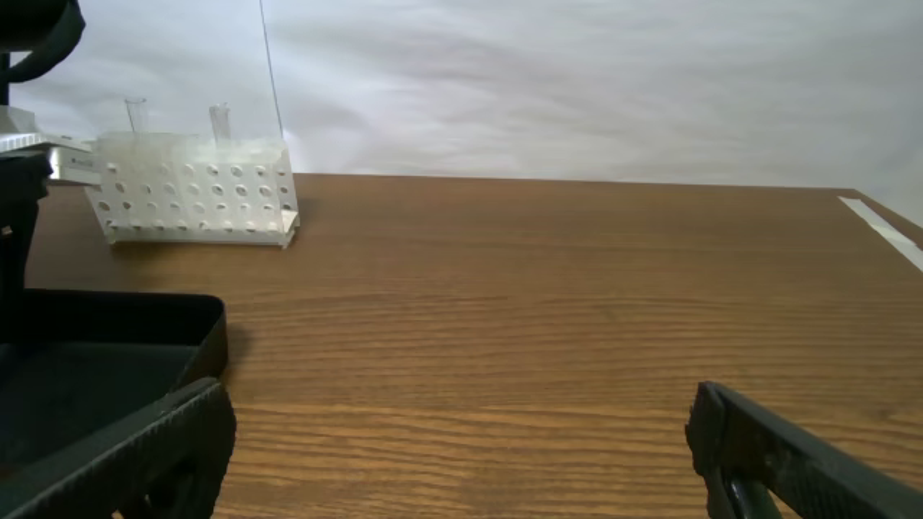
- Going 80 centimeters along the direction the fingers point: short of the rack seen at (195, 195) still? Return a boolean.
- false
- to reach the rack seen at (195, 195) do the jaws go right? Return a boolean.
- false
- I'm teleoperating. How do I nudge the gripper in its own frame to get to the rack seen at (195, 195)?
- 25.7 centimeters left, 8.0 centimeters down, 34.5 centimeters forward
